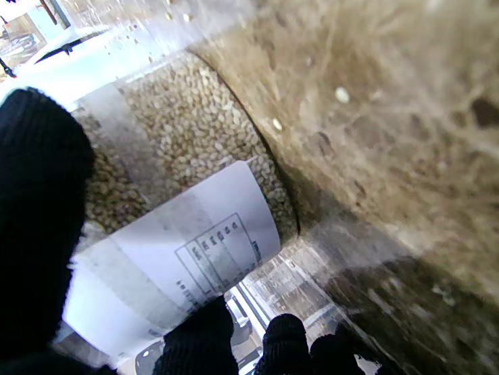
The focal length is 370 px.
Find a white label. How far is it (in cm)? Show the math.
Location: (182, 254)
Edge pixels: (69, 324), (267, 209)
Size in the image = sqrt((267 - 69)**2 + (324 - 209)**2) = 229 px
Actual size ~ 5.8 cm
Distance = focal length * actual size / size in the image = 370 * 5.8 / 229 = 9.4 cm
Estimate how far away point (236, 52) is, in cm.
8.5
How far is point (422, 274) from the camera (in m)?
0.07
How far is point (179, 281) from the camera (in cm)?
10.0
